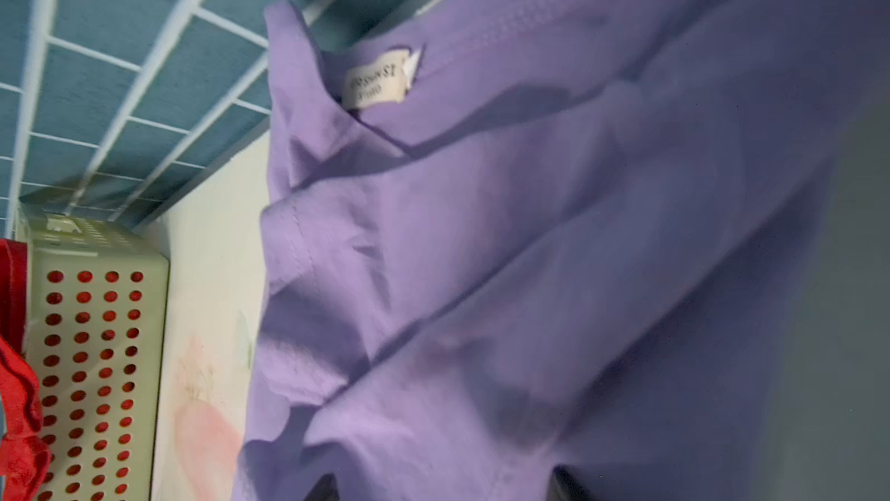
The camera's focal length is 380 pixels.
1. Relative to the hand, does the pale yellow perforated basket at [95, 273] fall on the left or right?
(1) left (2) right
1
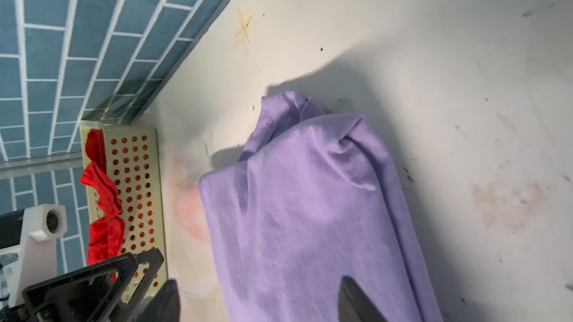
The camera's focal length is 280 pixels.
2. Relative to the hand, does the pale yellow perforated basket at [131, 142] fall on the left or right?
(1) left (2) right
1
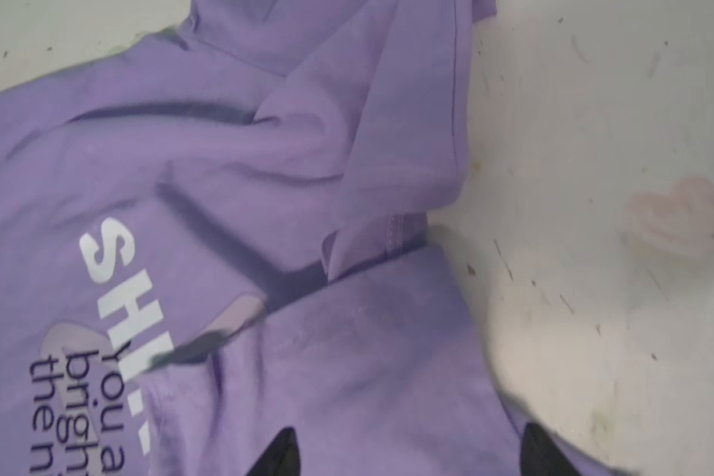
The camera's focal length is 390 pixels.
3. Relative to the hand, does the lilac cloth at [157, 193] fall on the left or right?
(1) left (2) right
1
